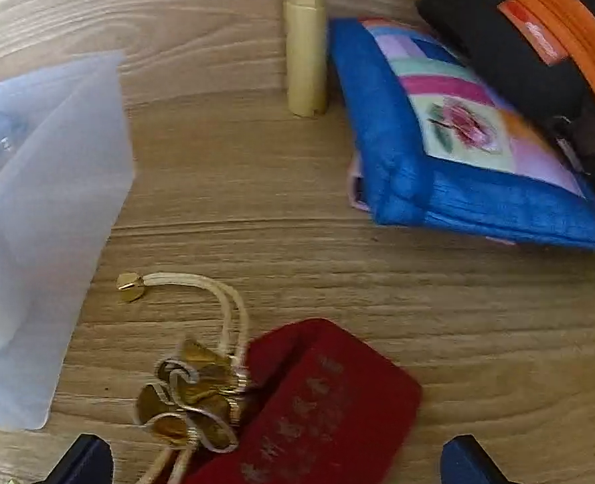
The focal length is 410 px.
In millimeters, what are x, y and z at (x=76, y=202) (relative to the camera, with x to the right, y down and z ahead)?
(-87, -19, 148)

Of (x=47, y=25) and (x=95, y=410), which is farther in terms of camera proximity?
(x=47, y=25)

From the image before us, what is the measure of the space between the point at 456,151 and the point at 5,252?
0.147 metres

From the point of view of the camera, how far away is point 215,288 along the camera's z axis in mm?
157

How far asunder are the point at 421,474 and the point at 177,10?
1.026ft

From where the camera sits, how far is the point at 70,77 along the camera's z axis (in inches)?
7.03

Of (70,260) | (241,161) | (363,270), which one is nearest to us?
(70,260)

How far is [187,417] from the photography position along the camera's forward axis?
95mm

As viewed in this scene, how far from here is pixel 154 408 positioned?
0.096 m

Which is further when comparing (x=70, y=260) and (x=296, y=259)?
(x=296, y=259)

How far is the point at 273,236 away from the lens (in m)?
0.184

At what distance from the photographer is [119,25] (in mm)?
264

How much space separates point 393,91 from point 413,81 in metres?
0.011

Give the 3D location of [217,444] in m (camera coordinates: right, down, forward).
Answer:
(-0.020, 0.051, 0.095)

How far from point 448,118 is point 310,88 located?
13.5cm

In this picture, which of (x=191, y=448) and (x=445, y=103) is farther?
(x=445, y=103)

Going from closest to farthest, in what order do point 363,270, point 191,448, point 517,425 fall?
point 191,448 < point 517,425 < point 363,270

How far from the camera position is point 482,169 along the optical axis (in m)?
0.134

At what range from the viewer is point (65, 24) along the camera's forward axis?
255mm

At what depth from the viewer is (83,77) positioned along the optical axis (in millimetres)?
180

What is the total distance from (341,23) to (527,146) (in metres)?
0.154

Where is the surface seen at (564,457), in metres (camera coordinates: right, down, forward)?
(0.094, 0.068, 0.106)

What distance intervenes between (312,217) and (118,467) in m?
0.134
